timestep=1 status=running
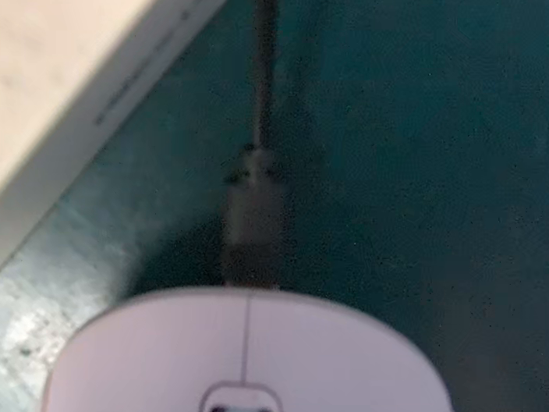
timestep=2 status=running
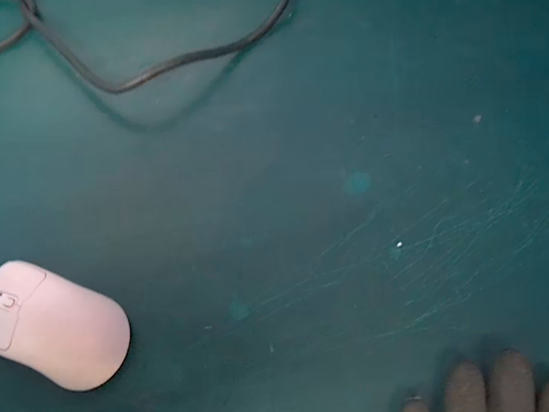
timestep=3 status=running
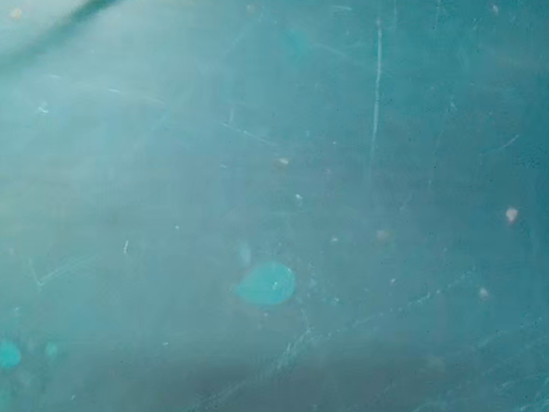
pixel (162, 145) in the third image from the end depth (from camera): 7.9 centimeters.
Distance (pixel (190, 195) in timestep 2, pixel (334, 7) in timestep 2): 20.2 centimeters.
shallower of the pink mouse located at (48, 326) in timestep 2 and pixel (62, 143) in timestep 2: The pink mouse located at (48, 326) in timestep 2.
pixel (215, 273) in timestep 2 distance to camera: 35.7 centimeters.
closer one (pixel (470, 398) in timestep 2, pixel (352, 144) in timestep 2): Pixel (470, 398) in timestep 2.
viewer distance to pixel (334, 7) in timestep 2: 47.3 centimeters.
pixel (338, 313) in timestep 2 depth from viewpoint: 34.0 centimeters.
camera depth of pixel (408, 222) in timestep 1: 8.2 centimeters.
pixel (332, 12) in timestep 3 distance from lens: 27.0 centimeters.
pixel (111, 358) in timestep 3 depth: 16.2 centimeters.
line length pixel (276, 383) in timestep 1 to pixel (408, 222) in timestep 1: 3.2 centimeters.
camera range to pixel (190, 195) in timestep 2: 39.0 centimeters.
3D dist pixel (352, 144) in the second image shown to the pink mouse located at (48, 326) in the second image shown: 24.5 centimeters.
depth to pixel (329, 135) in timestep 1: 7.9 centimeters.
